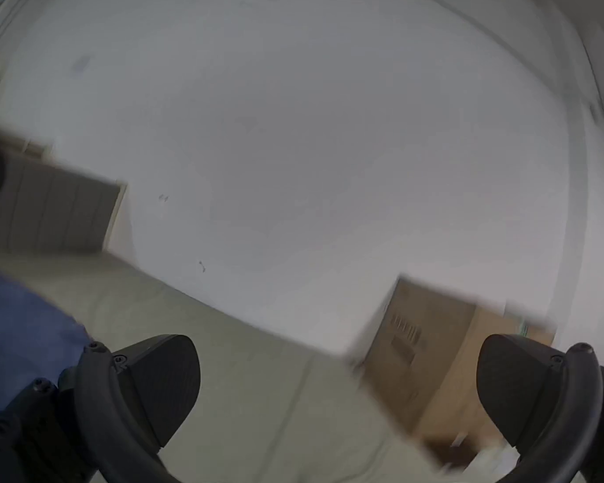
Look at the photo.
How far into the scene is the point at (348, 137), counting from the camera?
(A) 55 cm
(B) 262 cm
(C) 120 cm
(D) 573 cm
(C)
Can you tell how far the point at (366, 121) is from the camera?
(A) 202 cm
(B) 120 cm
(B)
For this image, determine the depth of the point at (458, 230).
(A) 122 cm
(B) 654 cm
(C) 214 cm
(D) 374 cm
(A)
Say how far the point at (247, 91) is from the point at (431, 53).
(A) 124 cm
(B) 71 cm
(A)
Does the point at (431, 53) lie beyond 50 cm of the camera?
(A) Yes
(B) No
(A)
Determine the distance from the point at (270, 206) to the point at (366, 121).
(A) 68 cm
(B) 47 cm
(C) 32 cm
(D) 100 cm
(A)
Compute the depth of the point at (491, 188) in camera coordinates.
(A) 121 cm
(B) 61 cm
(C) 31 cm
(A)
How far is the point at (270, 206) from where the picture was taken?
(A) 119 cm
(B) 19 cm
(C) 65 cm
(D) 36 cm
(A)
